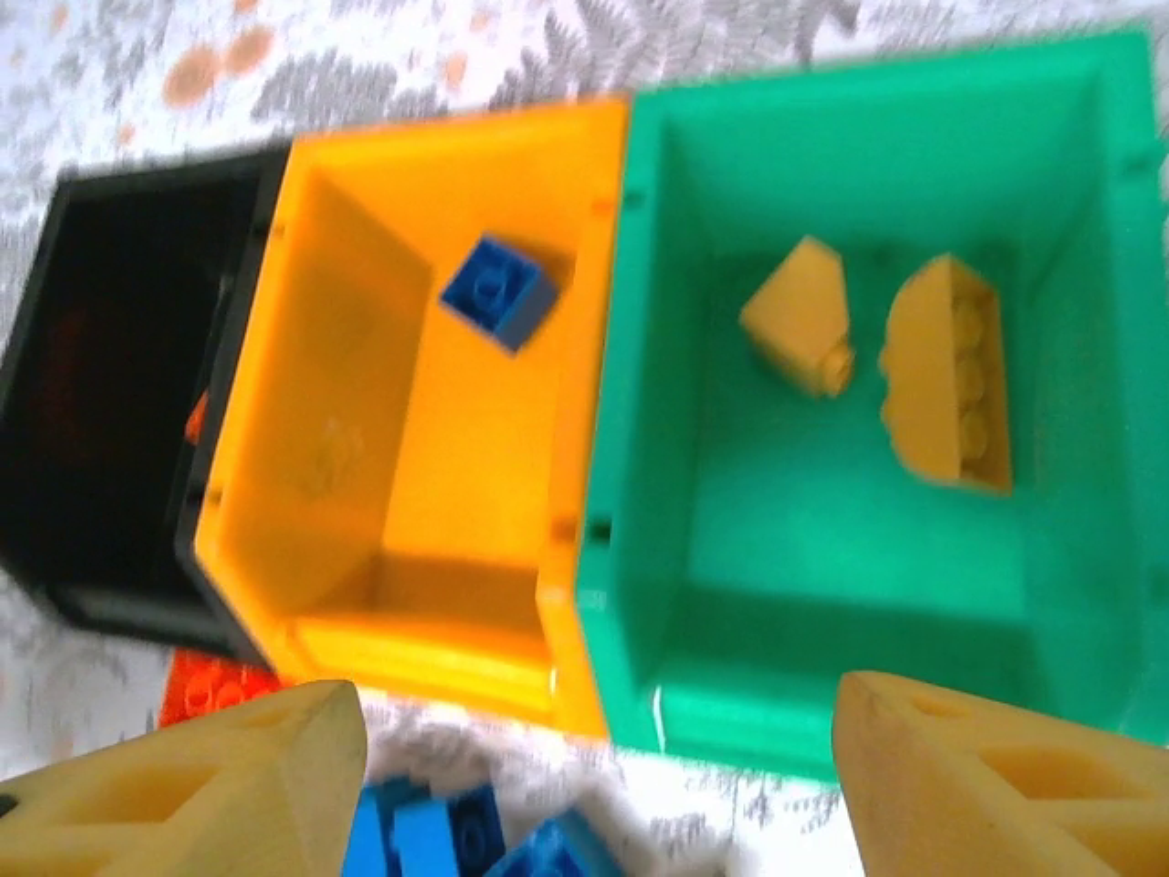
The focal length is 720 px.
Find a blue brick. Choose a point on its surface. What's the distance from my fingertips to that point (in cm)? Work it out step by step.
Where the fingertips would meet: at (598, 709), depth ≈ 9.3 cm
Blue brick: at (497, 291), depth ≈ 26.9 cm
Ahead = object depth − fingertip depth = 26.9 − 9.3 = 17.6 cm
Right of the fingertips ≈ -3.6 cm
Down from the fingertips ≈ -9.1 cm
Distance = √(ahead² + right² + down²) = √(17.6² + (-3.6)² + (-9.1)²) = 20.1 cm
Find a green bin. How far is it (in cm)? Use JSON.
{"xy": [822, 530], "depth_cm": 22.5}
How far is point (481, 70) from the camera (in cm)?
32.6
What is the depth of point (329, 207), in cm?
24.3
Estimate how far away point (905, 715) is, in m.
0.076
